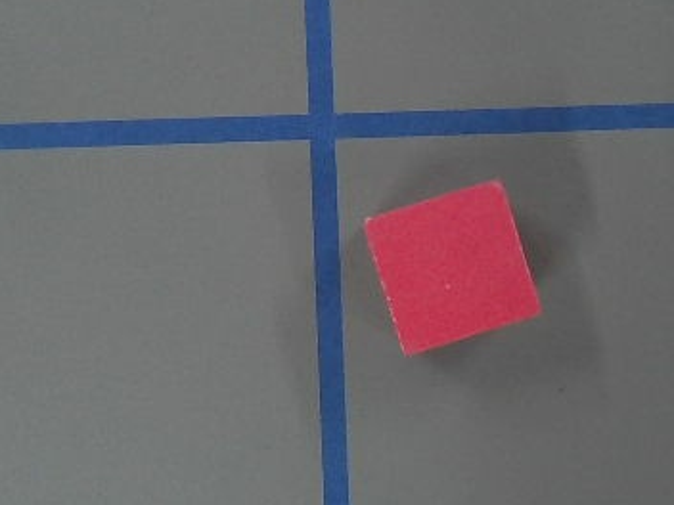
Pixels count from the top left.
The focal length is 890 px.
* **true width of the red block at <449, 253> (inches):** 1.9
